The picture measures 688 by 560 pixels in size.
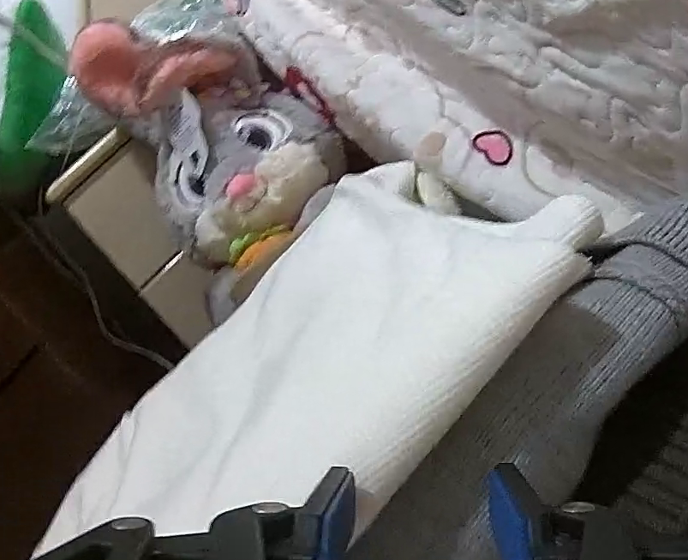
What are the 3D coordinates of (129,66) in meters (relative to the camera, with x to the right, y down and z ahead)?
(-0.254, -0.251, 0.694)

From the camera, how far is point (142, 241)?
0.79 meters

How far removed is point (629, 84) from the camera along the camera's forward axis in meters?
0.39

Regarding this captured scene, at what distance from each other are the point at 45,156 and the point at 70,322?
26.0cm

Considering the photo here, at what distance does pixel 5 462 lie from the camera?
0.53 metres

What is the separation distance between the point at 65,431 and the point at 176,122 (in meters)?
0.34

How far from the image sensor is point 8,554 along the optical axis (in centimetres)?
52.3

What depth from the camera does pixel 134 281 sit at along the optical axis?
2.624 ft

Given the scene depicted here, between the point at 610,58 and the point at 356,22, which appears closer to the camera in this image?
the point at 610,58

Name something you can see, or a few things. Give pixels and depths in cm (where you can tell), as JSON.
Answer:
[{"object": "bear-print quilt", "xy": [602, 1], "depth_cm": 36.0}, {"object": "plush rabbit", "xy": [232, 155], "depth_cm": 66.4}, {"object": "folded white garment", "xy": [335, 361]}, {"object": "grey knit", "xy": [611, 361]}]

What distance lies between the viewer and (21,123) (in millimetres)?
713

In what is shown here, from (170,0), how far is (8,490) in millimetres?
692

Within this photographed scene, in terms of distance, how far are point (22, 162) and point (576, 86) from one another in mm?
642

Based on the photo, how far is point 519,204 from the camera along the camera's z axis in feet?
1.79

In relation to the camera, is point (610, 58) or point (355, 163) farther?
point (355, 163)

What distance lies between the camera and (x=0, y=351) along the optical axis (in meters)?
0.52

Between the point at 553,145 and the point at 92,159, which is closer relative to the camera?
the point at 553,145

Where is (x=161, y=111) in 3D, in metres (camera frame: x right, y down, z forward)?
(-0.200, -0.184, 0.662)
